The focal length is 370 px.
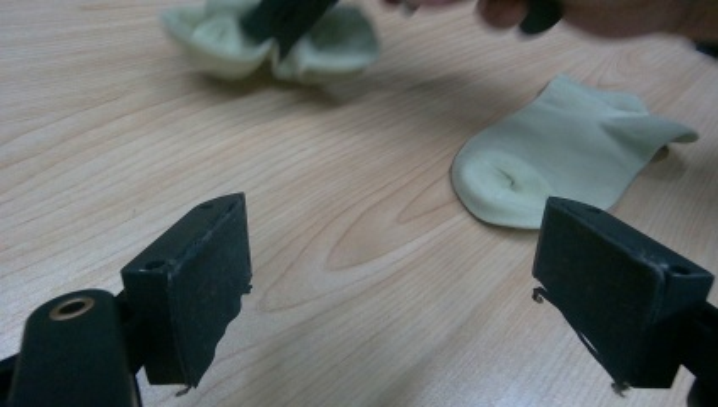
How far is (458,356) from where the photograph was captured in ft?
0.415

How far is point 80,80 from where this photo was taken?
7.09 inches

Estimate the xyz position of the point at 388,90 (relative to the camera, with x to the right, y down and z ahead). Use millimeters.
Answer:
(18, -70, 226)

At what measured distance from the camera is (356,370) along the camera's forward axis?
11.8 cm

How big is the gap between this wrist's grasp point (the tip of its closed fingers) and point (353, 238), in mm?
39

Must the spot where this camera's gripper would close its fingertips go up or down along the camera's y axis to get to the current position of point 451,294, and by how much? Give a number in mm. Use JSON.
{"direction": "down", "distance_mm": 27}

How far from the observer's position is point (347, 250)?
0.146m

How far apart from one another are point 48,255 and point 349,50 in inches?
6.33

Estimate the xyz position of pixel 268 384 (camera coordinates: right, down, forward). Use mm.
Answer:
(-27, 54, 110)

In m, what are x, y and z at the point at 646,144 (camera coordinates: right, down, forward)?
(0.174, -0.036, 0.222)

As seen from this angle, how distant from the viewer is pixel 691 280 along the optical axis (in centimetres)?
6.1

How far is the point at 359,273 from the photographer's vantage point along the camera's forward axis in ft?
0.460

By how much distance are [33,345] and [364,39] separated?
0.631 ft

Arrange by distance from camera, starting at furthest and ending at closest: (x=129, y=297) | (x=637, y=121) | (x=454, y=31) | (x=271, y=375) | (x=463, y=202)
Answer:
1. (x=454, y=31)
2. (x=637, y=121)
3. (x=463, y=202)
4. (x=271, y=375)
5. (x=129, y=297)

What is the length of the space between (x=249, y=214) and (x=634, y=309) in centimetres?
12.6

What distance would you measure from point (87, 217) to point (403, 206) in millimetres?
125

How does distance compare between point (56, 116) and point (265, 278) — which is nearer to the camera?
point (265, 278)

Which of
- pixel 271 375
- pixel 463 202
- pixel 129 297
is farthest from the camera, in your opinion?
pixel 463 202

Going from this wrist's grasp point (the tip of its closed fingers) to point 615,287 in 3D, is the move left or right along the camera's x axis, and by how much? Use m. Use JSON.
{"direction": "right", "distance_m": 0.040}

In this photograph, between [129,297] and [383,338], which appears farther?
[383,338]

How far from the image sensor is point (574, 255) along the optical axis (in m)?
0.082

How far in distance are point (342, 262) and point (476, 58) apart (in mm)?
214

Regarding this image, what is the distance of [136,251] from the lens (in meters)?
0.129

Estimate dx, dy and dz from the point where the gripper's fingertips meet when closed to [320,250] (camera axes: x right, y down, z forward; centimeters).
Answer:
(-2.5, 1.1, 3.1)

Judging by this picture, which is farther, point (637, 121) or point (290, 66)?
point (637, 121)

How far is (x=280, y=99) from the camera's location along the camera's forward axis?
200 millimetres

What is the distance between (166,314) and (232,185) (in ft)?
0.329
